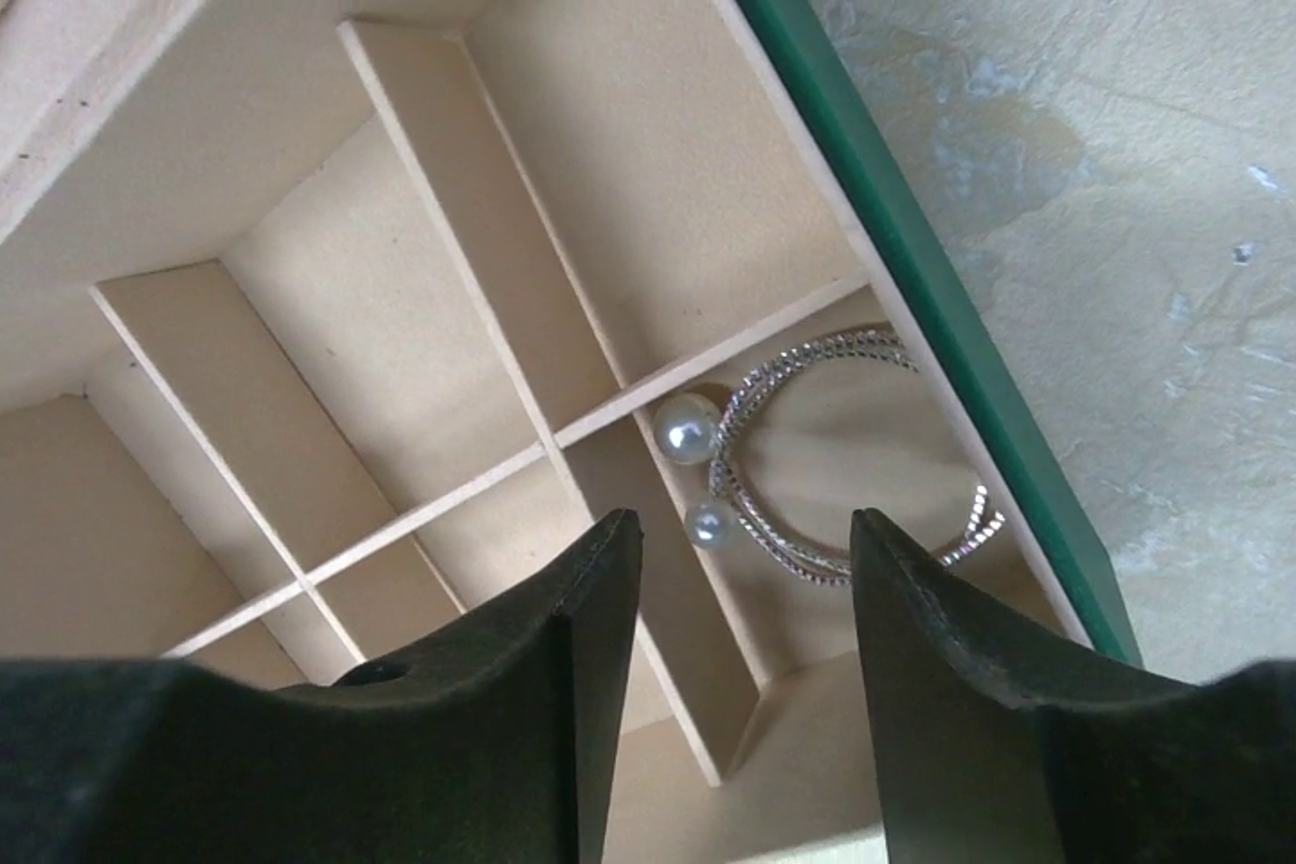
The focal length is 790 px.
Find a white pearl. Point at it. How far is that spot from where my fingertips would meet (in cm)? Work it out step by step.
Where the fingertips would meet: at (744, 525), depth ≈ 15.0 cm
White pearl: at (688, 418), depth ≈ 17.1 cm
Forward = object depth - fingertip depth = 17.1 - 15.0 = 2.1 cm
Right of the fingertips ≈ -1.2 cm
Down from the fingertips ≈ -2.1 cm
Distance = sqrt(forward^2 + right^2 + down^2) = sqrt(2.1^2 + (-1.2)^2 + (-2.1)^2) = 3.2 cm
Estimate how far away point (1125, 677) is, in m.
0.072
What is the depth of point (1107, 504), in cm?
16.6
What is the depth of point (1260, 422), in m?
0.152
